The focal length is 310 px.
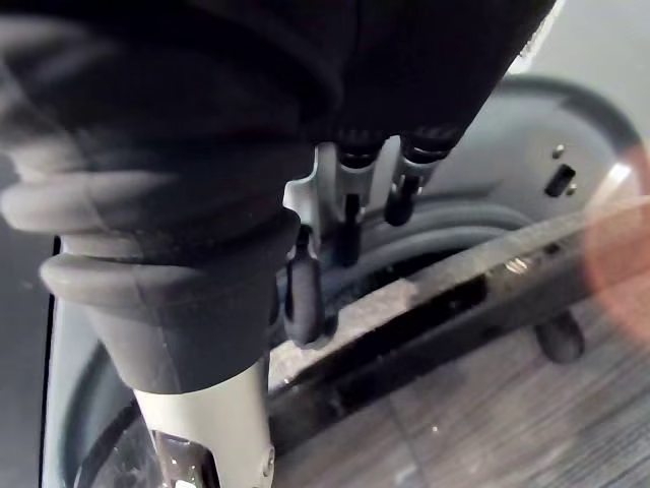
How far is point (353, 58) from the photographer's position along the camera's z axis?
0.062 m

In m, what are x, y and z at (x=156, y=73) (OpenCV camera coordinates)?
(-0.021, -0.023, 0.040)

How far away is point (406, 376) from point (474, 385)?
38 mm

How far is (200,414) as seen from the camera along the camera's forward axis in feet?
0.227

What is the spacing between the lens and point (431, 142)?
0.102m

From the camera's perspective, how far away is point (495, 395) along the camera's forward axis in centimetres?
13.2

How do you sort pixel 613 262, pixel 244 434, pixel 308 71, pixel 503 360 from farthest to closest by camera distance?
1. pixel 503 360
2. pixel 613 262
3. pixel 244 434
4. pixel 308 71

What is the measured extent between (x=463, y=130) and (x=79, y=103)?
0.093 metres

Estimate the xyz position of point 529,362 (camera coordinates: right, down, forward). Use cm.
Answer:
(9.3, 4.7, 13.5)

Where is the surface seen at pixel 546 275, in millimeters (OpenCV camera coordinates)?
(90, 7, 120)

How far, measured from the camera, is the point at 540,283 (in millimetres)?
119

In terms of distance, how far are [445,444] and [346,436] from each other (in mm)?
41

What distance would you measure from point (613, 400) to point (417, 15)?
173 millimetres

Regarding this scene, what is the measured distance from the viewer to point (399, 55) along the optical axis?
0.064 meters

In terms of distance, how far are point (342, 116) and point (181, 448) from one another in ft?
0.302

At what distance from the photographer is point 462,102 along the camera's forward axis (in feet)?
0.256

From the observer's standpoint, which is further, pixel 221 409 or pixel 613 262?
pixel 613 262

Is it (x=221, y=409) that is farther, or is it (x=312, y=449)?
(x=312, y=449)

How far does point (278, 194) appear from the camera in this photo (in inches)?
2.49

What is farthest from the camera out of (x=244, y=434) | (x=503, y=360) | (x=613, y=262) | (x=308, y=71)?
(x=503, y=360)

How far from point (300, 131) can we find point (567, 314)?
0.135 m

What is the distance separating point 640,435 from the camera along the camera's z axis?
0.421ft
